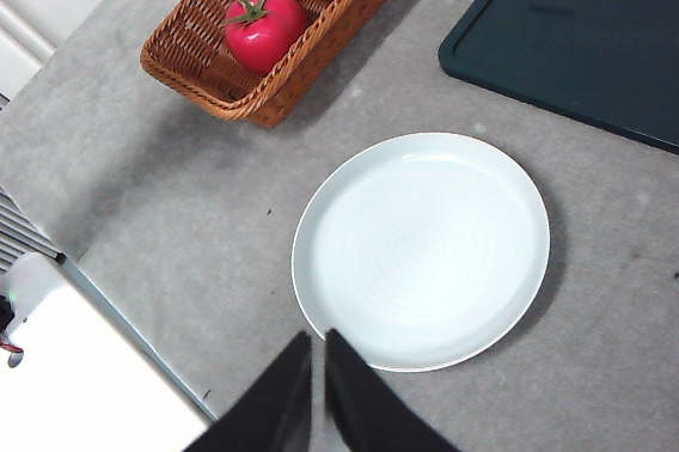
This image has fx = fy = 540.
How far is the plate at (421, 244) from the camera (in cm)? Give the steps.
True size ≈ 18.4 cm
Opposite edges: (317, 190), (526, 309)
Size in pixels = √((526 - 317)² + (309 - 190)²) = 241 px
Distance from the camera = focal length · true size / size in pixels = 540 · 18.4 / 241 = 41.2 cm
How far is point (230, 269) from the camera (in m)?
0.466
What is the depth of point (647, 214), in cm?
34.7
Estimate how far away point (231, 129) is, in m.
0.546
